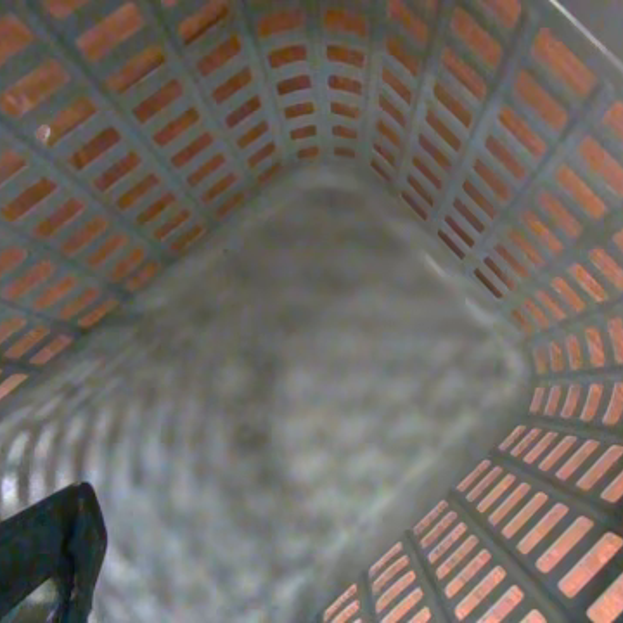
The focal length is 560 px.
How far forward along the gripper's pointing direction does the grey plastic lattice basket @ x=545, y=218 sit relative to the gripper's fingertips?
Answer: Looks like 18 centimetres.
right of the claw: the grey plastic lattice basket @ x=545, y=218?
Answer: Yes
